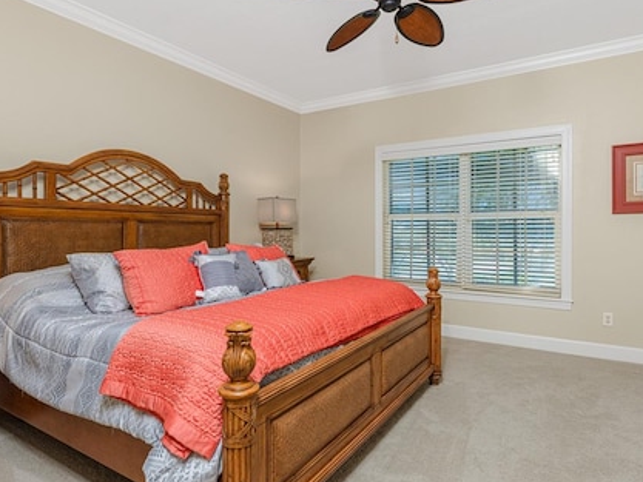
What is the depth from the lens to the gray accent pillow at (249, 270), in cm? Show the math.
Edges: (238, 250), (253, 293)
True span parallel to the image plane ≈ 32.5 cm
Apparent span = √((253 - 238)² + (293 - 250)²) = 46 px
Focal length ≈ 420 px
Depth = focal length × true span / apparent span = 420 × 32.5 / 46 = 296.7 cm
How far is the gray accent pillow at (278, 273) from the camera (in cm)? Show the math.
Edges: (255, 261), (301, 281)
True span parallel to the image plane ≈ 38.7 cm
Apparent span = √((301 - 255)² + (281 - 261)²) = 50 px
Depth = focal length × true span / apparent span = 420 × 38.7 / 50 = 325.1 cm
